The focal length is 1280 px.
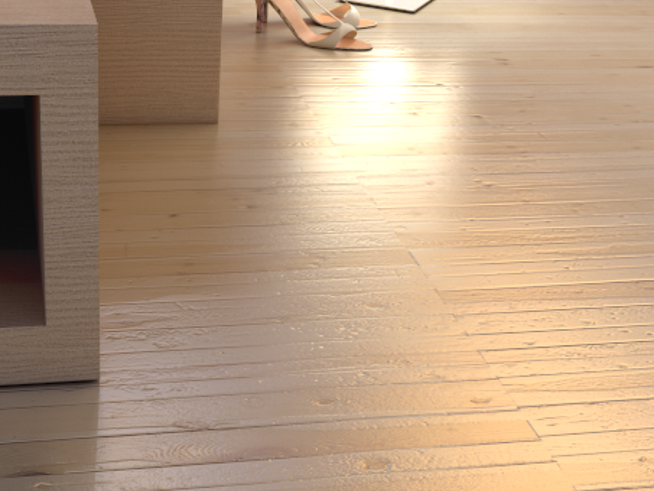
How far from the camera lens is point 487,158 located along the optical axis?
163cm

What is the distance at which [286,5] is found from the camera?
2067mm

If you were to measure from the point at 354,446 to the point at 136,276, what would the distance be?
1.14 feet

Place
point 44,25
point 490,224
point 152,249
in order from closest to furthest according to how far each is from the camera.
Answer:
point 44,25
point 152,249
point 490,224

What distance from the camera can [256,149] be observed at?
1602 millimetres

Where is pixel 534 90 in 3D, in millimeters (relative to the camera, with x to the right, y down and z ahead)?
(307, -230, 1913)

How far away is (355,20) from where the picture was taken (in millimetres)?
2153

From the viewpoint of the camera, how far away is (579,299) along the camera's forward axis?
1.28 metres

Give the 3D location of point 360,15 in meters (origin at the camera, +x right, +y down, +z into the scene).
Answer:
(0.06, -0.40, 2.25)

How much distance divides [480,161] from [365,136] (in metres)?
0.16

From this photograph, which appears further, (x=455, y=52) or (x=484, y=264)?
(x=455, y=52)

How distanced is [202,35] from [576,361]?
0.71 metres

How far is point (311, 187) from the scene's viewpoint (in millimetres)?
1501

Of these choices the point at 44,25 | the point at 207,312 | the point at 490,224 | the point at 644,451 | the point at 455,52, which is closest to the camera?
the point at 44,25

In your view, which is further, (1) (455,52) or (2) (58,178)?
(1) (455,52)

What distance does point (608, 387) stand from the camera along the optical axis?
1122 millimetres

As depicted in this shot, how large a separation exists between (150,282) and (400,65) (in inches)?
33.5

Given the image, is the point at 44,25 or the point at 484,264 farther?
the point at 484,264

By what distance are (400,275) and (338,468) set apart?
0.36 m

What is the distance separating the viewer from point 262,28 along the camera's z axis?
2101 mm

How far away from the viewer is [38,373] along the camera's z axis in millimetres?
1048

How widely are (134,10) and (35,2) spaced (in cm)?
61

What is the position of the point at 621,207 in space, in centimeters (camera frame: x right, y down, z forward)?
(34, -4, 151)
